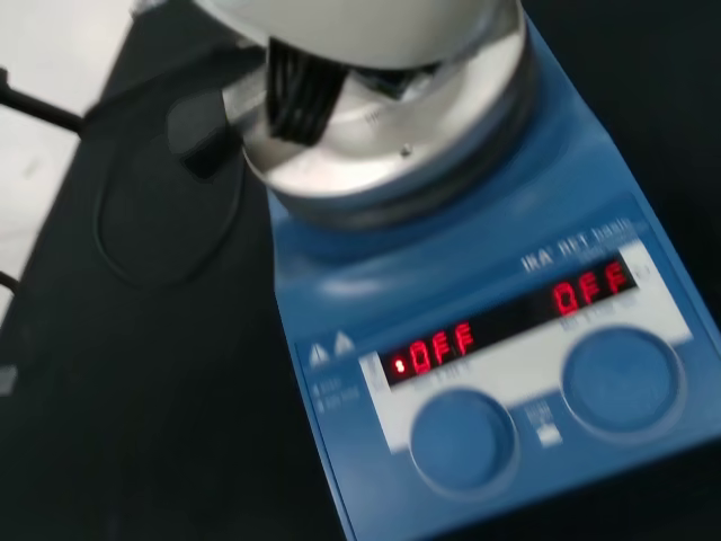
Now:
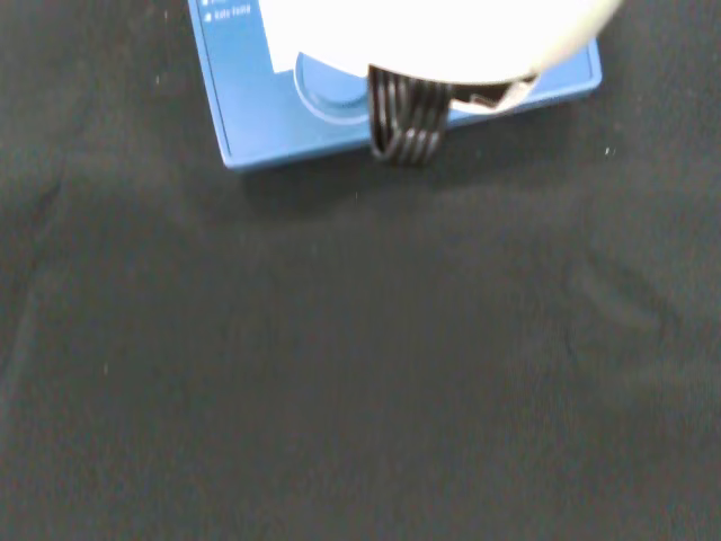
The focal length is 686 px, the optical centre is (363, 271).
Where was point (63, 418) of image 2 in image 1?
out of view
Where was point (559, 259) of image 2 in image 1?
out of view
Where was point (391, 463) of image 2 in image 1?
out of view
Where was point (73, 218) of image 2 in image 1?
out of view
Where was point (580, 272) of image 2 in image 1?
out of view
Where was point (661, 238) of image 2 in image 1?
out of view
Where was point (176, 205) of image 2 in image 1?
out of view
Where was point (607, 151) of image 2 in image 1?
out of view
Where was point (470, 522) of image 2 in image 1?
out of view
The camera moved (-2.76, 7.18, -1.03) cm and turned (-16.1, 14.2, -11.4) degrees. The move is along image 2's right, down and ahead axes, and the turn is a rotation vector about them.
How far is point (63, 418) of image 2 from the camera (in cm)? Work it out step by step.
Same point in image 1: out of view, so can't triangulate
Estimated depth ≈ 28.9 cm
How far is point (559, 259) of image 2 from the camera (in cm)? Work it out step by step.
Same point in image 1: out of view, so can't triangulate
Estimated depth ≈ 28.2 cm
